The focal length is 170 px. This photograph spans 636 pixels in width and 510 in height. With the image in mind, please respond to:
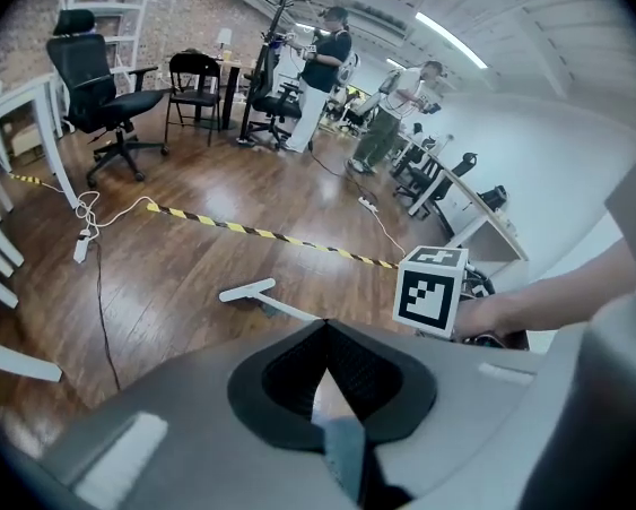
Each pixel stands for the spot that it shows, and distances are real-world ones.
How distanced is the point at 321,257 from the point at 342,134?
3859 millimetres

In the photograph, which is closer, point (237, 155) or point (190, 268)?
point (190, 268)

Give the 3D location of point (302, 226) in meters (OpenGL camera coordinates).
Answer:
(-0.107, 0.190, -1.134)

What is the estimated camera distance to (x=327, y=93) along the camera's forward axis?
1311 millimetres

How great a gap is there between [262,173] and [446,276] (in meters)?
1.496

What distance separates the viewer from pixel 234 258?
817mm

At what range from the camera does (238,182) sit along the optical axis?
1.136 metres

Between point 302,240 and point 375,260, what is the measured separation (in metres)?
0.569

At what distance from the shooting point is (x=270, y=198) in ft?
3.849

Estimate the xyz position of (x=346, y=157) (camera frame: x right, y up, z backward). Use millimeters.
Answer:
(443, 1525, -2408)

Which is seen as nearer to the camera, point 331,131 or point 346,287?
point 346,287

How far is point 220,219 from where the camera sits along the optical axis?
0.905 meters

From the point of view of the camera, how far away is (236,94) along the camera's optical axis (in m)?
2.605

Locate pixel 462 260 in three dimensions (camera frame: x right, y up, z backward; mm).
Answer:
(147, -9, -144)

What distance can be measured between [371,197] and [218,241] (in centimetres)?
164.8

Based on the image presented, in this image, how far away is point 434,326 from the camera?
143 mm

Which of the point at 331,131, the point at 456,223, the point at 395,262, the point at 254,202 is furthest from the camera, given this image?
the point at 331,131

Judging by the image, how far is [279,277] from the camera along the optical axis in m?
0.862

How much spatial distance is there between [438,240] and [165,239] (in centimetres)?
273.1

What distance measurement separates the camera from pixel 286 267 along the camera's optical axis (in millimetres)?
912

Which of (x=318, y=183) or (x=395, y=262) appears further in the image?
(x=318, y=183)

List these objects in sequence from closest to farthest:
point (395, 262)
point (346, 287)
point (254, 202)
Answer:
point (346, 287) → point (254, 202) → point (395, 262)

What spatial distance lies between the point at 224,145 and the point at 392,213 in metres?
1.950
